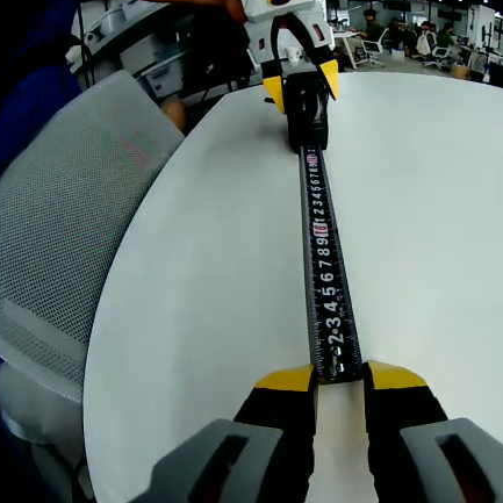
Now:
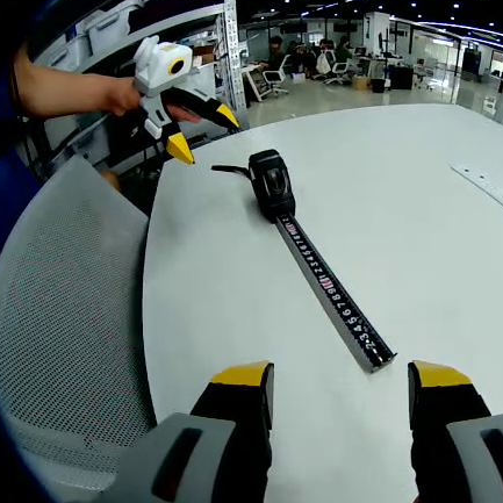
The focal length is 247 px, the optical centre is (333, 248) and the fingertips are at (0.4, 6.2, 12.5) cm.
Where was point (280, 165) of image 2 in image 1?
[316, 86]
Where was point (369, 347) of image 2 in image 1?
[333, 342]
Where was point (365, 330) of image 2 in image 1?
[340, 313]
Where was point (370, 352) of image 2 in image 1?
[330, 350]
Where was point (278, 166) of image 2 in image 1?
[314, 88]
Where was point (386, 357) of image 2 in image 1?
[351, 366]
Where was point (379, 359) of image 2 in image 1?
[335, 366]
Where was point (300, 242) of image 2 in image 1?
[314, 175]
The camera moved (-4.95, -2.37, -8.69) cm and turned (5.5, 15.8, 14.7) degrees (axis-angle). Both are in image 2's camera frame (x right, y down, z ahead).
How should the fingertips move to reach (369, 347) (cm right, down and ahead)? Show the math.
In image 1: (333, 342)
Lens distortion: small
Without the rotation = (333, 342) rotated by (-5.5, -15.8, -14.7) degrees = (292, 379)
Parallax in x = 292 - 369 = -77 px
Pixels from centre = 292 - 333 = -41 px
Depth = (focal length · move right - pixels from centre · move ahead) / parallax = (247 · (-4.95) - (-41) · (-8.69)) / (-77) = (-1222.65 - 356.29) / (-77) = -1578.94 / (-77) = 20.5 cm
Right of the camera ≈ 3.2 cm
Down from the camera ≈ 8.8 cm
From the fingertips = (right, down, depth) - fingertips = (3.2, 8.8, 20.5) - (0.4, 6.2, 12.5) = (2.8, 2.6, 8.0) cm
Would the fingertips close on that exact spot? no
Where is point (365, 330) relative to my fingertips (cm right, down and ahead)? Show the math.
In image 1: (340, 313)
Lens distortion: small
Without the rotation = (340, 313) rotated by (-5.5, -15.8, -14.7) degrees = (291, 346)
Parallax in x = 291 - 365 = -74 px
Pixels from centre = 291 - 333 = -42 px
Depth = (focal length · move right - pixels from centre · move ahead) / parallax = (247 · (-4.95) - (-42) · (-8.69)) / (-74) = (-1222.65 - 364.98) / (-74) = -1587.63 / (-74) = 21.5 cm
Right of the camera ≈ 2.9 cm
Down from the camera ≈ 7.4 cm
From the fingertips = (right, down, depth) - fingertips = (2.9, 7.4, 21.5) - (0.4, 6.2, 12.5) = (2.5, 1.2, 9.0) cm
Would the fingertips close on that exact spot? no
